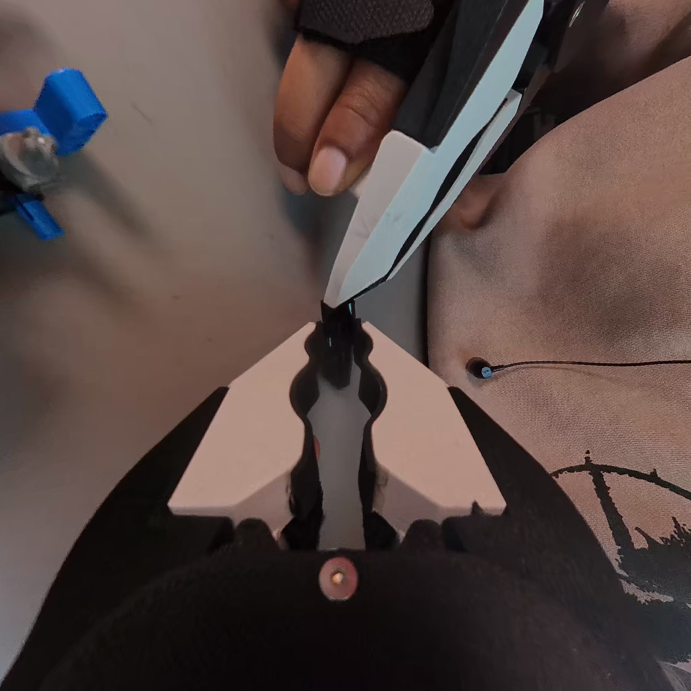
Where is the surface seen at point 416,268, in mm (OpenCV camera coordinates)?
(52, -55, 246)

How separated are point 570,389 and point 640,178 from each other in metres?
0.13

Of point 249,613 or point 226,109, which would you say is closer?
point 249,613

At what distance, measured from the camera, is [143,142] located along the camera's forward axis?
0.327 ft

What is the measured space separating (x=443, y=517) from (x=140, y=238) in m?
0.11

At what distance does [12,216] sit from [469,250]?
227 mm

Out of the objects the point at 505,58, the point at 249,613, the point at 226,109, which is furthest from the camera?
the point at 226,109

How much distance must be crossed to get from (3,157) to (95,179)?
0.107ft

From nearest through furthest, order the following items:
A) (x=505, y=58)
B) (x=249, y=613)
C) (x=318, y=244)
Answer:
(x=249, y=613)
(x=505, y=58)
(x=318, y=244)

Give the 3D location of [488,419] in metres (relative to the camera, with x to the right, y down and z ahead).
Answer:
(0.036, 0.019, 0.084)

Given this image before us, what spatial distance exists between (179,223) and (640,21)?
334 millimetres

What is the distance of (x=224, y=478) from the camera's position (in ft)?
0.22

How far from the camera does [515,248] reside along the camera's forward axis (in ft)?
0.73

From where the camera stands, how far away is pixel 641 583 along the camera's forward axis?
0.19 m

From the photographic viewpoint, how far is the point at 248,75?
0.13 m

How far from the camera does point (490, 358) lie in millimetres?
219

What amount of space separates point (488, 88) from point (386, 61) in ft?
0.09

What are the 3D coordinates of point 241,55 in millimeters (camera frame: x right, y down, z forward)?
(-39, -108, 127)

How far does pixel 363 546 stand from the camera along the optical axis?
0.610ft

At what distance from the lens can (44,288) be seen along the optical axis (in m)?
0.08

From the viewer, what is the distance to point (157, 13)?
10.3cm

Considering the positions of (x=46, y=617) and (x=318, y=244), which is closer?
(x=46, y=617)
